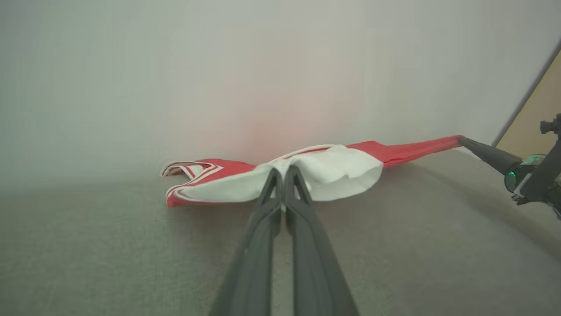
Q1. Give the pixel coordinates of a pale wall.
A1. <263, 66>

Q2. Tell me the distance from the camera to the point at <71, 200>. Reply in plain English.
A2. The depth is 21.0 cm.

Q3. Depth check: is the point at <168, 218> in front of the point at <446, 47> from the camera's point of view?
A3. yep

